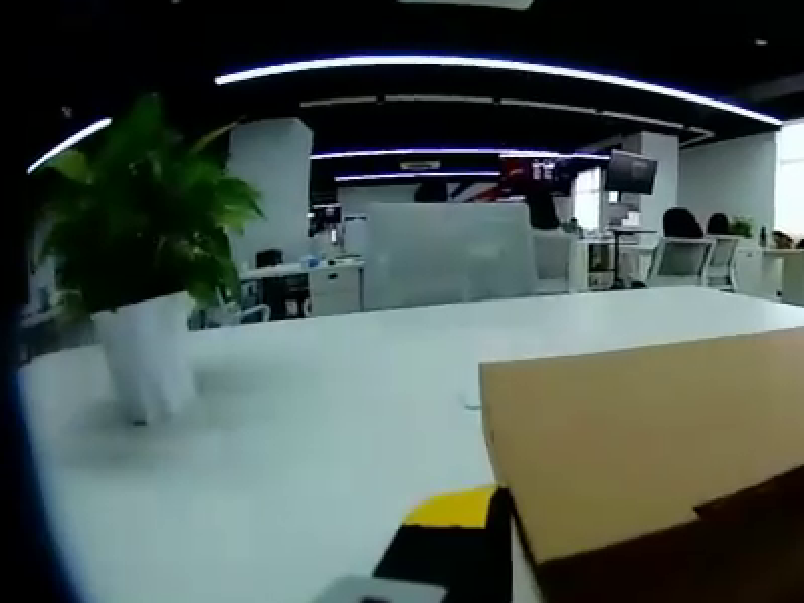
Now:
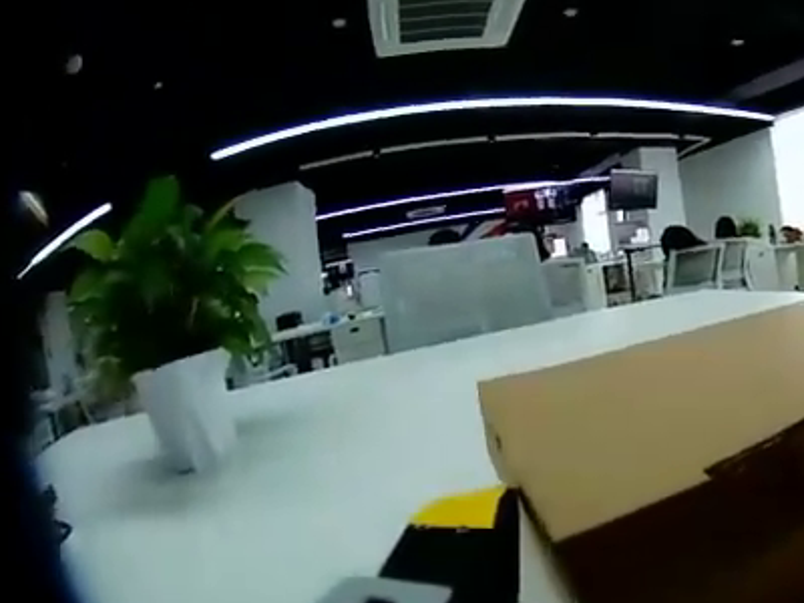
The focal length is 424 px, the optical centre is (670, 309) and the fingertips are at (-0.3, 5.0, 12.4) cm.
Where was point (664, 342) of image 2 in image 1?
[666, 350]
